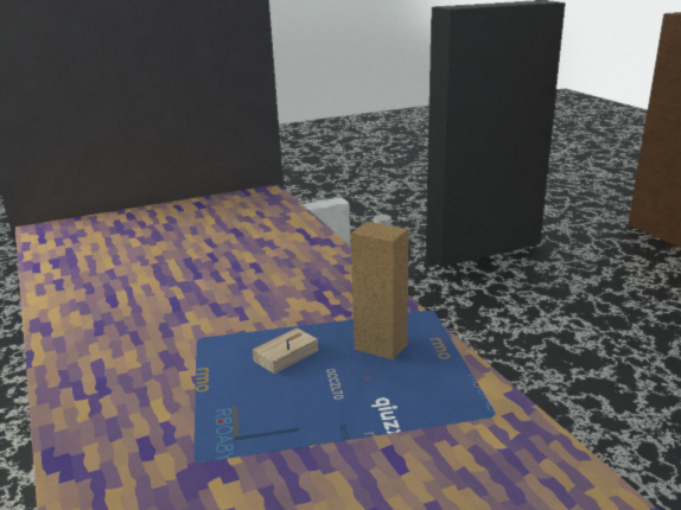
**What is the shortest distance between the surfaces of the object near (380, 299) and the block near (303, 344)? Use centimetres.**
5.9 centimetres

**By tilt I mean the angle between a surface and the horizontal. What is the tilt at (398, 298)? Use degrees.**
90°

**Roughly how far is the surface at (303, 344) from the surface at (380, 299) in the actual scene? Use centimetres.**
14.9 centimetres

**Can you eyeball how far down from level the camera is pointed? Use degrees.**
25°

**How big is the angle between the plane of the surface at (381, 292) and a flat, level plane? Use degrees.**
90°

